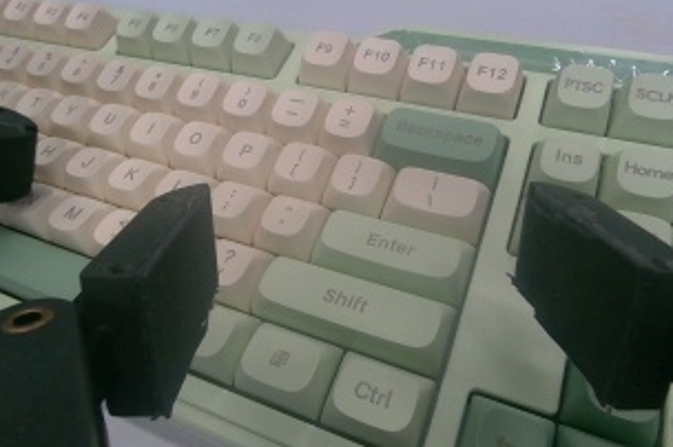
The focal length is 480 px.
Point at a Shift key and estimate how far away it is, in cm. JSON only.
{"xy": [353, 299], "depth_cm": 12.0}
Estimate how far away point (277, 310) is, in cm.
12.3
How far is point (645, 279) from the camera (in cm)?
6.8
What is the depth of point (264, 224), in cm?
13.5
